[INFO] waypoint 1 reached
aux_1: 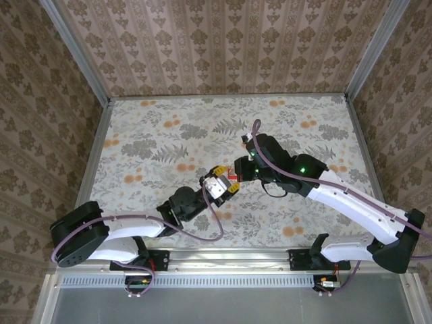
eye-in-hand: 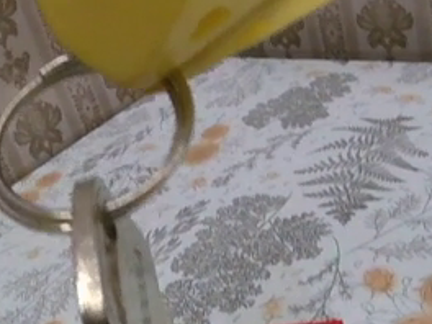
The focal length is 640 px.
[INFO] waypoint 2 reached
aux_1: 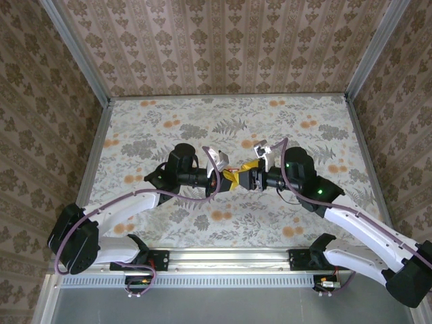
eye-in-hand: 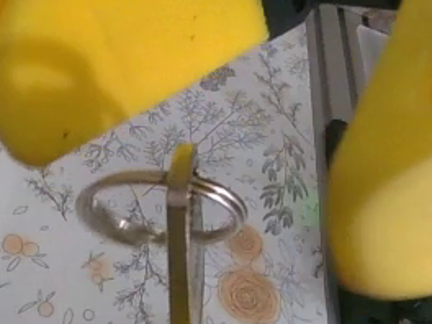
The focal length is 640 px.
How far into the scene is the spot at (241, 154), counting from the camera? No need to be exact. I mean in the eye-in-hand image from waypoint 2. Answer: About 47cm.
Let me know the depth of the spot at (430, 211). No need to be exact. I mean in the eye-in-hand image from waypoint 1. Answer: About 45cm.
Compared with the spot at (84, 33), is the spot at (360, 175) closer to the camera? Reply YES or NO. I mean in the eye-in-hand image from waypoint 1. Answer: NO.
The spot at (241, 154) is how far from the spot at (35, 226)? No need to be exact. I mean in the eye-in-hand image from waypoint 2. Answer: About 17cm.
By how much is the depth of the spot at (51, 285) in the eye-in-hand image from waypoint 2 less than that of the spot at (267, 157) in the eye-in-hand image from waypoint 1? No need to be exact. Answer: 23cm.
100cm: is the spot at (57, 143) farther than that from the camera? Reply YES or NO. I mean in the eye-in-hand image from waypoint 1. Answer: NO.
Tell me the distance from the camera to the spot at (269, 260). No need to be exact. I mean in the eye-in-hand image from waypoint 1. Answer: About 44cm.
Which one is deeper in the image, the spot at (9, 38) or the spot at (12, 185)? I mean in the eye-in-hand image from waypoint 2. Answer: The spot at (12, 185).
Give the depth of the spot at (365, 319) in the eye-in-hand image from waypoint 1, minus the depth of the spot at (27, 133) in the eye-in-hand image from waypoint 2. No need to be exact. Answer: 30cm.
